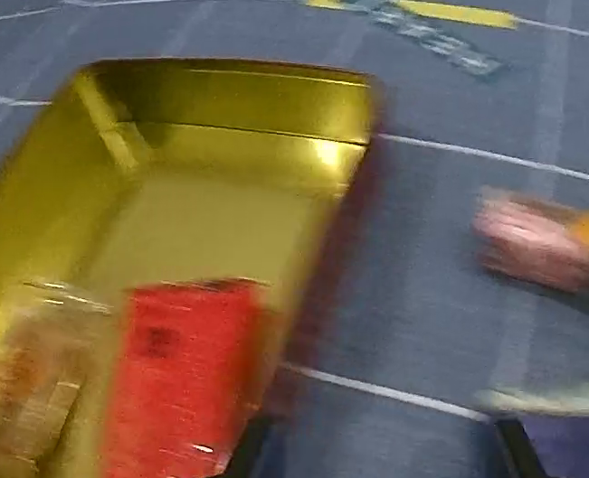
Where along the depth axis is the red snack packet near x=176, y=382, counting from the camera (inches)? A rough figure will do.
8 in

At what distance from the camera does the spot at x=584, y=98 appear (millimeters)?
263 mm

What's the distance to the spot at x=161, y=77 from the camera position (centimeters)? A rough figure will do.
27 cm

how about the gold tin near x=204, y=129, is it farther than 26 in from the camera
no

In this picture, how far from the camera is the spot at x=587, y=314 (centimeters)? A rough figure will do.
20 cm

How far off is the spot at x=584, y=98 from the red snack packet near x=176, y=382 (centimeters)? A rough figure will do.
25 cm

